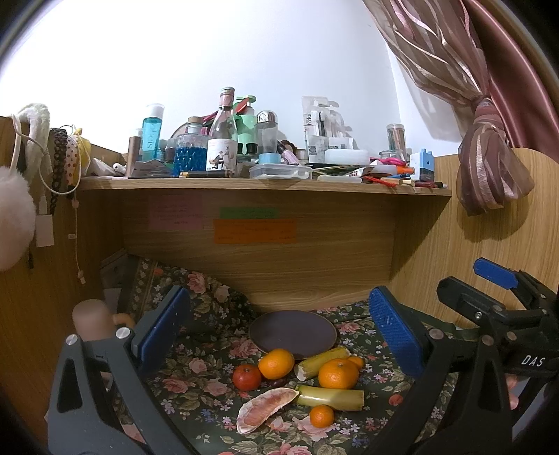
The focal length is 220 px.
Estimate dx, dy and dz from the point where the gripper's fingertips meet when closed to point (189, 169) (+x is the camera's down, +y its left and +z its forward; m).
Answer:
(-0.125, 0.145, 0.186)

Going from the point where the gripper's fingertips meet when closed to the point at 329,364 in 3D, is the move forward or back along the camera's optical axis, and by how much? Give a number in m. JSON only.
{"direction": "forward", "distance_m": 0.160}

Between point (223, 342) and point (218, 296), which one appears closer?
point (223, 342)

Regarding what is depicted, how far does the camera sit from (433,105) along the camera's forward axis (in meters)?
0.42

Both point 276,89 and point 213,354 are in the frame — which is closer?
point 213,354

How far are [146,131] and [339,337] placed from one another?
61.1 cm

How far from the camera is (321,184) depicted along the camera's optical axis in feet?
1.03

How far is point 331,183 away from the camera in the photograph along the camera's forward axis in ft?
1.04

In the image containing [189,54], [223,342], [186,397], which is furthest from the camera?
[189,54]

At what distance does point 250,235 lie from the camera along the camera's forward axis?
20.73 inches

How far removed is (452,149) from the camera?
15.18 inches

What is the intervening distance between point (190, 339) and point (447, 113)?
0.82 meters

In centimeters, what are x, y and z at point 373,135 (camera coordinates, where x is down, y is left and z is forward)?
(-27.2, -28.4, 56.5)

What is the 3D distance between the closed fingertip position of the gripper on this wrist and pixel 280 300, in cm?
46.2

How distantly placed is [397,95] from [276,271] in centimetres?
70.2

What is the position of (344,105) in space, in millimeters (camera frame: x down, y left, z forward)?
(-349, -189, 537)

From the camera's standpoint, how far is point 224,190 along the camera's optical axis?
1.645 ft

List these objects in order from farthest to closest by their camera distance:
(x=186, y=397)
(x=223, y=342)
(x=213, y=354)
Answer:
(x=223, y=342) > (x=213, y=354) > (x=186, y=397)

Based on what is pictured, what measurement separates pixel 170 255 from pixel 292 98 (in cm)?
52.6

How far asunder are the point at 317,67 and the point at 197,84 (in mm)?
350

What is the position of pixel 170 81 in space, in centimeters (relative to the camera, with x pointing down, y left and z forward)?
(-40.1, 30.4, 44.0)

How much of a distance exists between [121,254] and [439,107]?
36.33 inches

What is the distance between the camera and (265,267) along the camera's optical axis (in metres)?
0.54

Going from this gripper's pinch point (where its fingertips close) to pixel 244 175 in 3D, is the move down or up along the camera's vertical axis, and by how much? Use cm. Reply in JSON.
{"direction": "up", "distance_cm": 11.5}

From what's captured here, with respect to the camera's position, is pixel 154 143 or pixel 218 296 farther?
pixel 218 296

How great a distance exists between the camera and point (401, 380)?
25.7 cm

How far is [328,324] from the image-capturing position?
1.531ft
